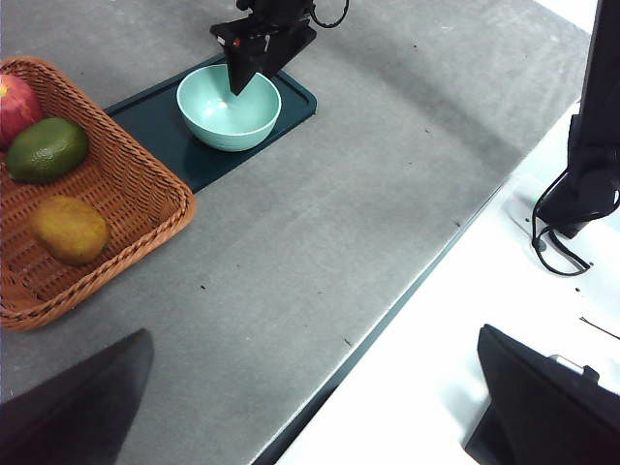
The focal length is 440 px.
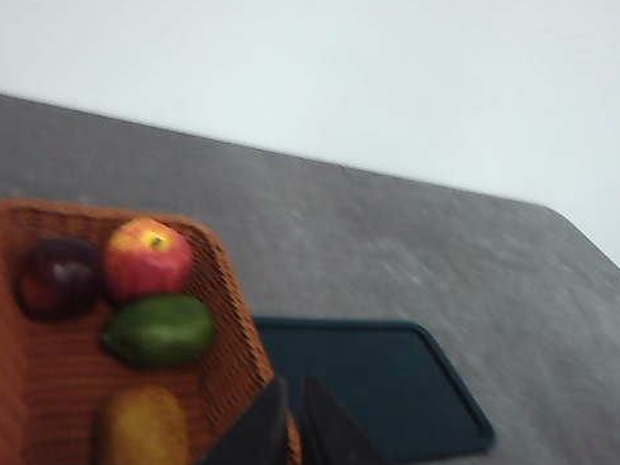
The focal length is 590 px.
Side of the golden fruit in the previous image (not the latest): left.
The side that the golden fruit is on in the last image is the left.
